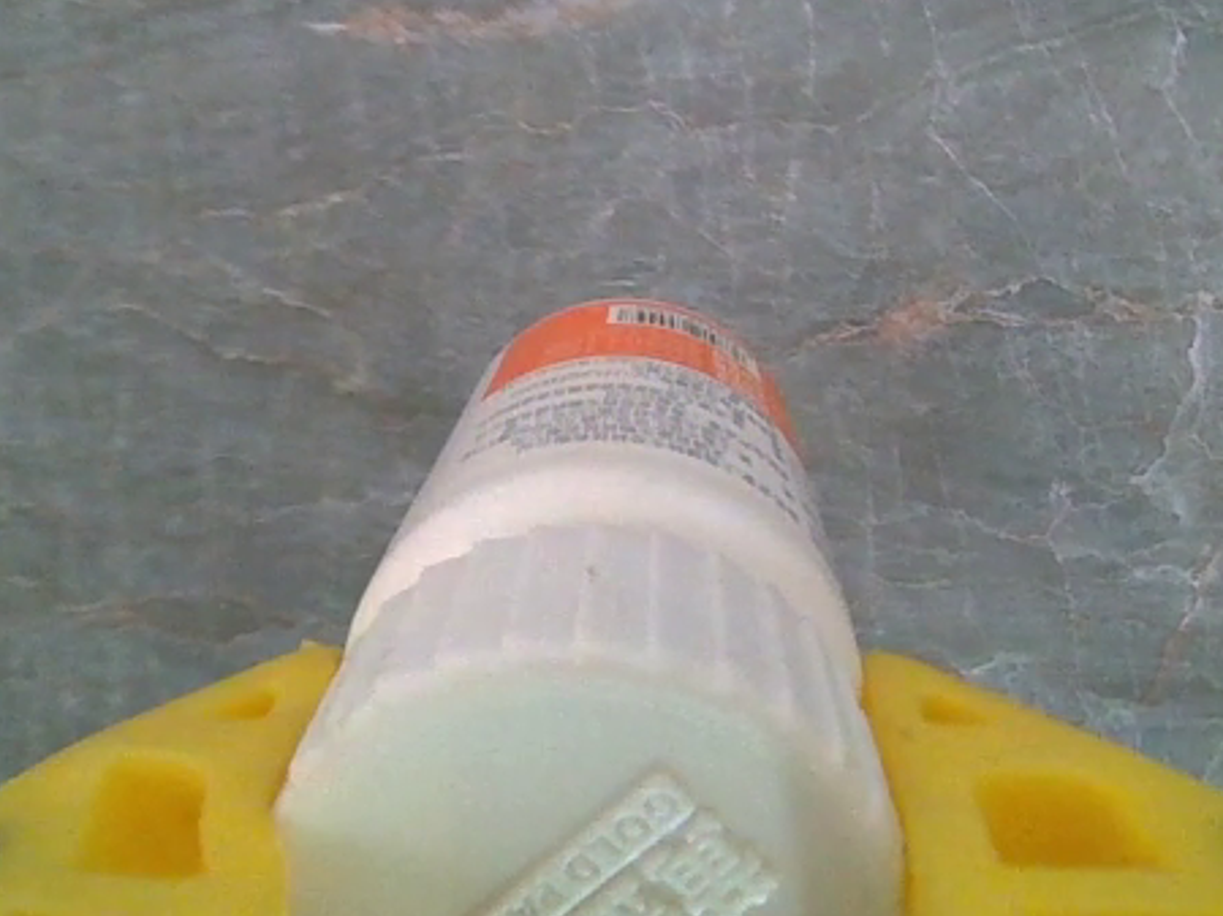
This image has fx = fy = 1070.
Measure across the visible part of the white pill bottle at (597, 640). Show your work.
Actual size: about 4.1 cm
Edge pixels: (349, 640), (854, 640)
Size in the image = 854 - 349 = 505 px
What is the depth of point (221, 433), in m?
0.328
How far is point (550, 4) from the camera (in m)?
0.279
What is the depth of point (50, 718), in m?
0.364
